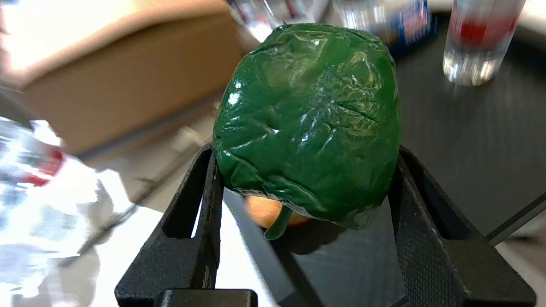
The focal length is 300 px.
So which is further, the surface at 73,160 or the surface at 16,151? the surface at 73,160
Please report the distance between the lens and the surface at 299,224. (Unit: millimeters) about 384 millimetres
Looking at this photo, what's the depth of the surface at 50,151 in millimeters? about 483 millimetres
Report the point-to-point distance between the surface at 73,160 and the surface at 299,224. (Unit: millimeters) about 409 millimetres
